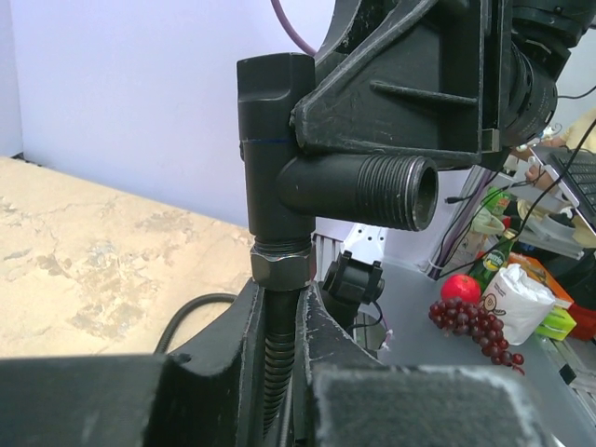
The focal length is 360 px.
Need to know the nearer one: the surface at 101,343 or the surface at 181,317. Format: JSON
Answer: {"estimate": "surface at 101,343"}
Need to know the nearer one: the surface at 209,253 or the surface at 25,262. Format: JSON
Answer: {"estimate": "surface at 25,262"}
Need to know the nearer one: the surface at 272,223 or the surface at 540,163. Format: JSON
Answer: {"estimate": "surface at 272,223"}
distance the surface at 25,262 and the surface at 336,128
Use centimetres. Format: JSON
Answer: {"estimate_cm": 64.4}
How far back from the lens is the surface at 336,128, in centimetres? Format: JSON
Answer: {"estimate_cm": 11.2}
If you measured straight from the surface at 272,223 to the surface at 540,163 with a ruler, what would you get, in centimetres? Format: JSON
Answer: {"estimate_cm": 61.6}
